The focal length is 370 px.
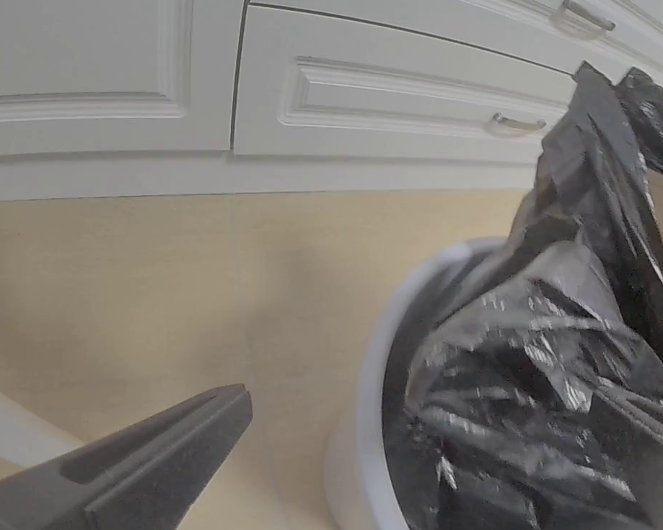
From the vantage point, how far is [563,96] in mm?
456

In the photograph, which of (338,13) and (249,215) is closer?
(338,13)

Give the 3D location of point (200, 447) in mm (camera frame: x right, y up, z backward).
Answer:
(-32, -43, -85)

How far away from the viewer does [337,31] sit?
1.079 feet

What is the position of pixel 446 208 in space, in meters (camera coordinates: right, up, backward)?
(0.185, 0.090, -0.585)

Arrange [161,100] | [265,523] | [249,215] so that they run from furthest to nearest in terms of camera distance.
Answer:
[249,215], [161,100], [265,523]

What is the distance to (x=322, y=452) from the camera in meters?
0.35

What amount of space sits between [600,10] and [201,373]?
2.095 ft

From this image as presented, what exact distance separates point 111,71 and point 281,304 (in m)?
0.30

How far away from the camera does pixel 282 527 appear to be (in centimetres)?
30.8

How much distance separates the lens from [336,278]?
47.0 centimetres

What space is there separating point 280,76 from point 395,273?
0.925 feet

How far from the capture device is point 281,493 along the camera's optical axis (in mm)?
326

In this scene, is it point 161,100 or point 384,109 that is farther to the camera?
point 384,109

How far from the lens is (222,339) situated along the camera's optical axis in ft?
1.31

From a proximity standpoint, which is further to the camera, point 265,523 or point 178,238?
point 178,238

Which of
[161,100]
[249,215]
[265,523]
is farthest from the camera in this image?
[249,215]

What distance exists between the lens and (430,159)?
20.90 inches

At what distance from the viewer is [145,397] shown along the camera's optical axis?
350 millimetres

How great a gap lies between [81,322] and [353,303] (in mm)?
302

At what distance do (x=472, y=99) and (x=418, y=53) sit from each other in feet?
0.39

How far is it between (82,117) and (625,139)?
459 millimetres

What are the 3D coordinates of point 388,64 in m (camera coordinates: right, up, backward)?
(0.056, 0.220, -0.373)
